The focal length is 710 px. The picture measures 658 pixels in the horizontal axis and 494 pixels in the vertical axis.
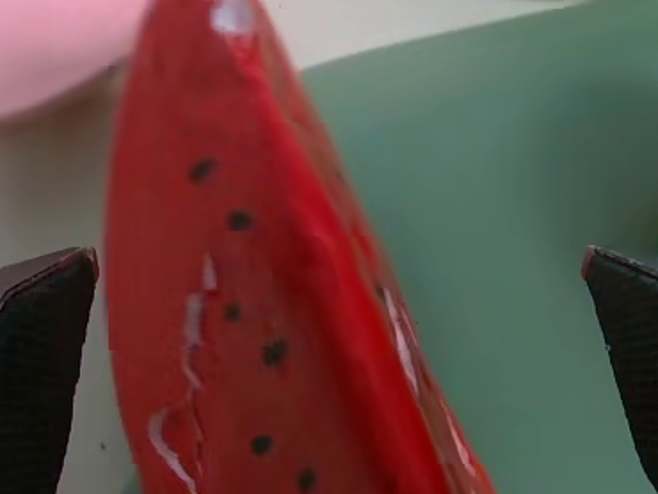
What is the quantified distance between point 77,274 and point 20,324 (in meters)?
0.017

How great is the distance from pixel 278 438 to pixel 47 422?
2.7 cm

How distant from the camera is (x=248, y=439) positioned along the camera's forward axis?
90mm

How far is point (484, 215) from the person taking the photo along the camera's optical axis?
187 millimetres

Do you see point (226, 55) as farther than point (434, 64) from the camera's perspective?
No

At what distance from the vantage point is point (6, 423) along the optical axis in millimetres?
69

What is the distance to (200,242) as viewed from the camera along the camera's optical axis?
0.095 meters

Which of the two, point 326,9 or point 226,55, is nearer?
point 226,55

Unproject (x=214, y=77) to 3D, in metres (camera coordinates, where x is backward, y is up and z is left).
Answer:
(-0.092, 0.023, 0.015)

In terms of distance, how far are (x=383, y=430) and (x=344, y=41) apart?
0.519ft

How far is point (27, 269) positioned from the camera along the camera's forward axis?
84mm

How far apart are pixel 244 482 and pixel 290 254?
0.105ft

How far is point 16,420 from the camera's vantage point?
0.071 m

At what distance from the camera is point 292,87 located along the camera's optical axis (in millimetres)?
96

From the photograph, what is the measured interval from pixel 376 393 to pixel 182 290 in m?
0.035

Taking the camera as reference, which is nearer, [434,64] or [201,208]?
[201,208]

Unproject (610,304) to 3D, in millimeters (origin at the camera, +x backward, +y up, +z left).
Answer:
(-97, -8, -38)

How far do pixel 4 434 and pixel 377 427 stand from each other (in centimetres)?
3.8

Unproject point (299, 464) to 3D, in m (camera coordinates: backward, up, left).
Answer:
(-0.083, -0.025, 0.004)

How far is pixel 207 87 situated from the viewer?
93mm

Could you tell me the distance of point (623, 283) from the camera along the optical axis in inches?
3.68
